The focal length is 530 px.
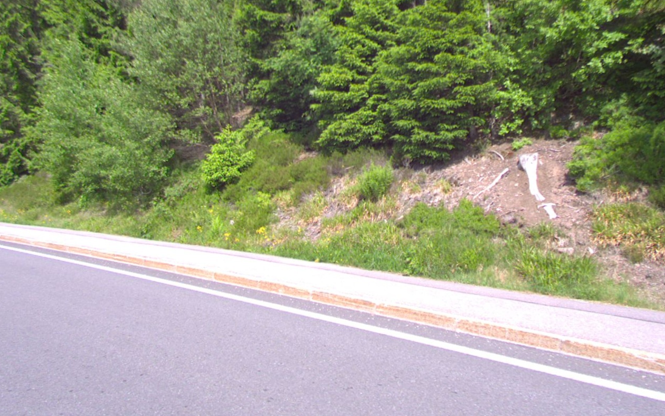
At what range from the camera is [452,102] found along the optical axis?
10.3m

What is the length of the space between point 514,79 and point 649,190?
12.6ft

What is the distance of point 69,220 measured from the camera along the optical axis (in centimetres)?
1861

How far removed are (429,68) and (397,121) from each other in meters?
1.80

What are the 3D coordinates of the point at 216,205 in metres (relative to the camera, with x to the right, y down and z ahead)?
(-2.95, -0.06, 13.51)

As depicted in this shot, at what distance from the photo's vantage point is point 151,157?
1549 cm

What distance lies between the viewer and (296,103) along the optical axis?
15243mm

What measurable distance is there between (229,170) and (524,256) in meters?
8.18

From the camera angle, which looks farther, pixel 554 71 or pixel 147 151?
pixel 147 151

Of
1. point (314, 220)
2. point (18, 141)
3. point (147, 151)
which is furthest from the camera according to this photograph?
point (18, 141)

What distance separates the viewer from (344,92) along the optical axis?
12.7 meters

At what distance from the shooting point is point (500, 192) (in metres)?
9.47

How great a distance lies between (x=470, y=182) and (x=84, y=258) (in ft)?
25.1

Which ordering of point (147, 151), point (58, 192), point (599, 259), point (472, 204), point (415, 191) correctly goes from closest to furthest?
point (599, 259)
point (472, 204)
point (415, 191)
point (147, 151)
point (58, 192)

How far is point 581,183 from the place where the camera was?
29.6 feet

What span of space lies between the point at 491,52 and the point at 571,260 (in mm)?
4831

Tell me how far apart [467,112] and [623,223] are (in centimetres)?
385

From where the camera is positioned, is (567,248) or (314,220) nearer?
(567,248)

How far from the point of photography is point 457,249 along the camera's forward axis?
828cm

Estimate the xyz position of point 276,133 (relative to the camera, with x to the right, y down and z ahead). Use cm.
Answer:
(-158, -205, 1492)

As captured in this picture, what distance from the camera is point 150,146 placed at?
18.2 meters

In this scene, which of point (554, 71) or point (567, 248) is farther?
point (554, 71)

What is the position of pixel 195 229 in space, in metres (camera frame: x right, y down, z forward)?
(-3.30, 0.48, 12.83)
